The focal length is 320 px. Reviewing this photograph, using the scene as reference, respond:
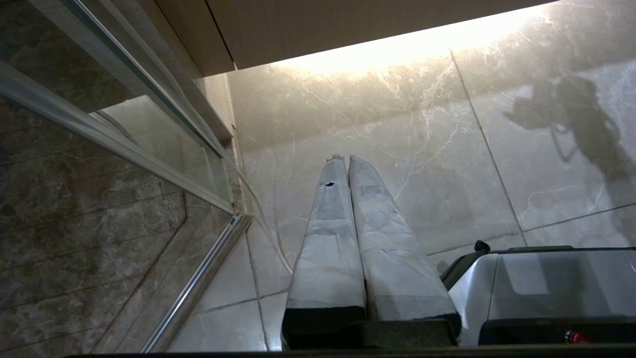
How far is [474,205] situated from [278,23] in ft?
1.764

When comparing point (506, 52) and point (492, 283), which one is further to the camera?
point (506, 52)

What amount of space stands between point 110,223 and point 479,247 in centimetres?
70.1

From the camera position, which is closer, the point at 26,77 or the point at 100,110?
the point at 26,77

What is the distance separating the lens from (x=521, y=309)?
0.424m

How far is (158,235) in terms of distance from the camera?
2.134ft

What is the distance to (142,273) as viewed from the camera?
24.77 inches

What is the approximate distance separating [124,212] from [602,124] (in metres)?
1.081

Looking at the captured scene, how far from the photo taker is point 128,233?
25.65 inches

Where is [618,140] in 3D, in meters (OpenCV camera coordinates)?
(0.680, -0.107, 0.728)

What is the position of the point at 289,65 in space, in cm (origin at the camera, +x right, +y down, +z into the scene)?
(-7.3, -29.6, 78.4)

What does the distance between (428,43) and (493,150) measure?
31.0 cm

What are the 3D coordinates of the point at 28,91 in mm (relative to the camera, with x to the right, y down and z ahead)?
(-185, -61, 202)

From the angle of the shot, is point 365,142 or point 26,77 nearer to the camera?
point 26,77

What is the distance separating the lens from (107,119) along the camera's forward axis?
0.926 ft

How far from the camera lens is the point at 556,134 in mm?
734

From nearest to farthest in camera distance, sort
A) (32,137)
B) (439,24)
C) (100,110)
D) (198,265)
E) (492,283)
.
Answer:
(100,110)
(492,283)
(439,24)
(198,265)
(32,137)

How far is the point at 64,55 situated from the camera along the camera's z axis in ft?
0.812

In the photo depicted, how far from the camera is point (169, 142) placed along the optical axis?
419mm

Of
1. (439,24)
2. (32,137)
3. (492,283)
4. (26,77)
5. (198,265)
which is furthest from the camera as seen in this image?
(32,137)

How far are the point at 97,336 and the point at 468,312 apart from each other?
651 mm

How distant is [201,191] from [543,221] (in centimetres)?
69.1

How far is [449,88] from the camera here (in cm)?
76.6
